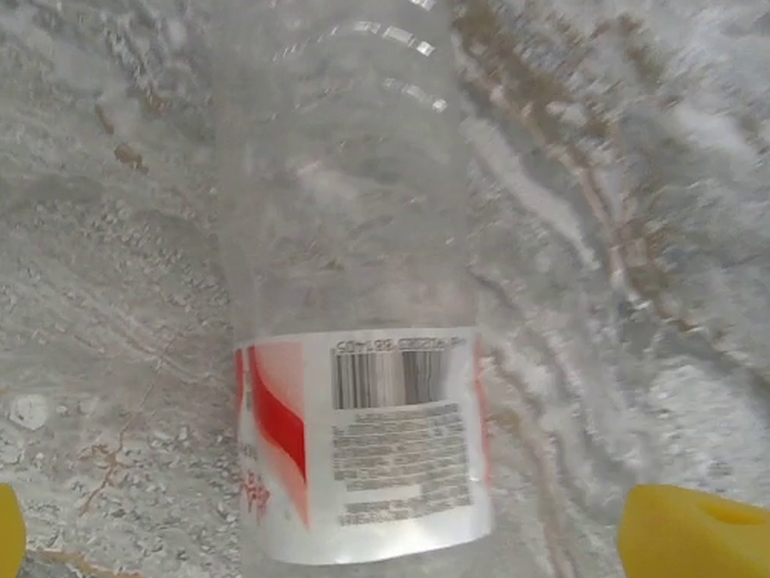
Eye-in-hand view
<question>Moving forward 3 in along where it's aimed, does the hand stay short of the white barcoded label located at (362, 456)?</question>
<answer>No</answer>
